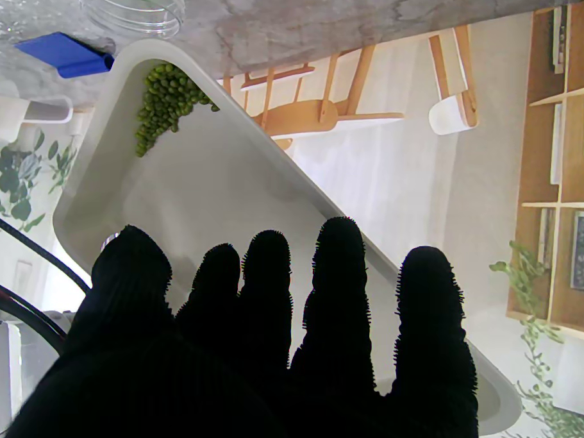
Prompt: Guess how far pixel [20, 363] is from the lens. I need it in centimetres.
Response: 21.5 cm.

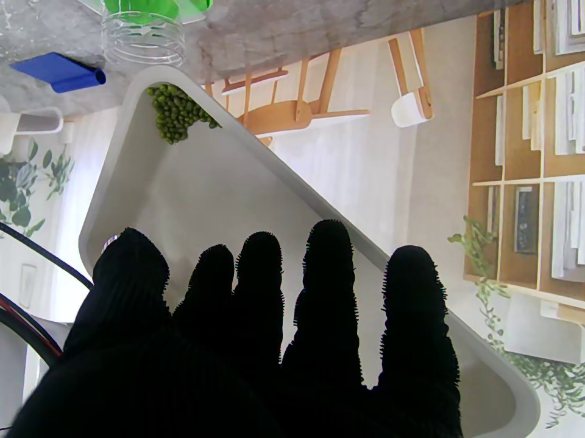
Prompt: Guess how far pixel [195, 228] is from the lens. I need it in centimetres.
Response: 25.1 cm.

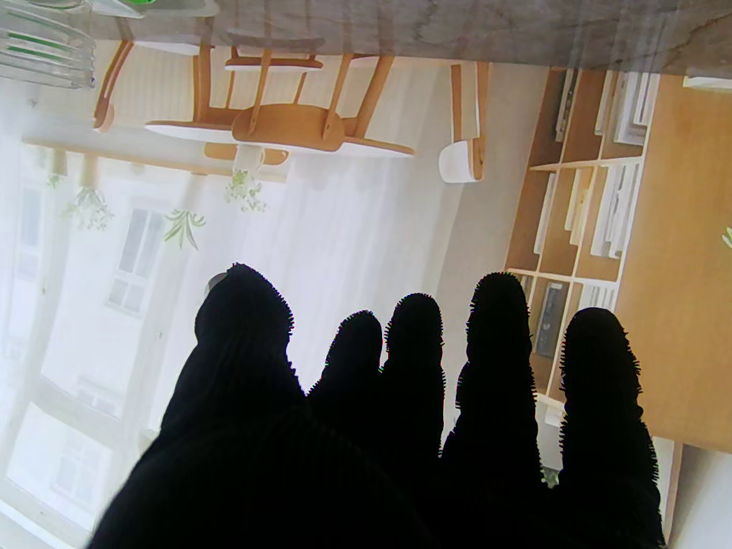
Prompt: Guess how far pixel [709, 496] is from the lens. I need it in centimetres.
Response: 37.8 cm.

